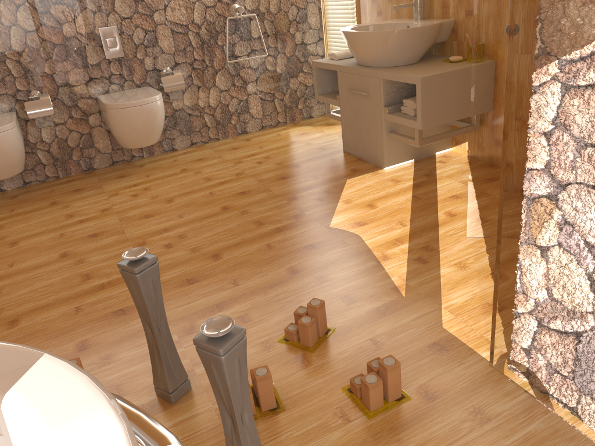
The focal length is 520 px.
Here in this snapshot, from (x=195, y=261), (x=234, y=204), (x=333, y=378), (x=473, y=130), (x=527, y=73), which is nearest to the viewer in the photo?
(x=527, y=73)

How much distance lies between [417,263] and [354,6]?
2.42 metres

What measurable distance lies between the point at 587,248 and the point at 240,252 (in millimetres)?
1500

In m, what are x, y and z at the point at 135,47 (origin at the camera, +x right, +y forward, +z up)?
(-1.12, 3.55, 1.21)

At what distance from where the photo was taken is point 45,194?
3.35 meters

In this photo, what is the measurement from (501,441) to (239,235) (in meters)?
1.52

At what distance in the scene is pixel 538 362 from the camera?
4.33 feet

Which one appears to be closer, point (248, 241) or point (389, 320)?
point (389, 320)

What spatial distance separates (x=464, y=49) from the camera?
2901mm

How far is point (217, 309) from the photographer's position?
75.6 inches

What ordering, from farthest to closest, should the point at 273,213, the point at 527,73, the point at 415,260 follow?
the point at 273,213 → the point at 415,260 → the point at 527,73

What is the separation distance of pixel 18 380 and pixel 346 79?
9.34 ft

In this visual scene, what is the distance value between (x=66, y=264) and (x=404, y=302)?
157cm

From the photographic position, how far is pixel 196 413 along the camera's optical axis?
1458 millimetres

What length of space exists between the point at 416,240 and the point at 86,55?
256 centimetres

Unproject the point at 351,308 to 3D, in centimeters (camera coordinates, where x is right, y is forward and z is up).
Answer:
(19, 183, -30)

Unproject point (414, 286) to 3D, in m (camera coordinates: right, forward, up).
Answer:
(0.43, 1.92, -0.23)

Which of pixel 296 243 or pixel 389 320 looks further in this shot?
pixel 296 243

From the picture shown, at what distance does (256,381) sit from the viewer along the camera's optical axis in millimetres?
1385

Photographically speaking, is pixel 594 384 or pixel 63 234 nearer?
pixel 594 384

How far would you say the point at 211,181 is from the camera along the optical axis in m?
3.22

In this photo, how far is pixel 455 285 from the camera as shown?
1.89 meters

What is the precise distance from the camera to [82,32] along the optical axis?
133 inches
